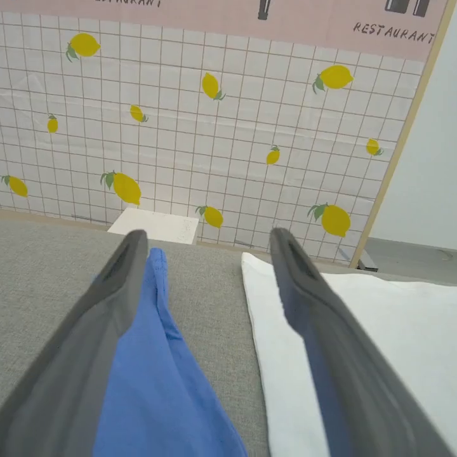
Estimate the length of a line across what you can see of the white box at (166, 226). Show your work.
Actual size ≈ 22.4 cm
Edges: (117, 218), (195, 231)
Apparent size = √((195 - 117)² + (231 - 218)²) = 79 px
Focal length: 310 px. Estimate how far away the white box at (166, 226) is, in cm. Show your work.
Depth = focal length · actual size / apparent size = 310 · 22.4 / 79 = 87.9 cm
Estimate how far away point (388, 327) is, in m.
0.282
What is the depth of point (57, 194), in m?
0.948
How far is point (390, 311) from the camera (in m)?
0.304
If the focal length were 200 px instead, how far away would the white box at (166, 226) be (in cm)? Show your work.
Depth = focal length · actual size / apparent size = 200 · 22.4 / 79 = 56.7 cm
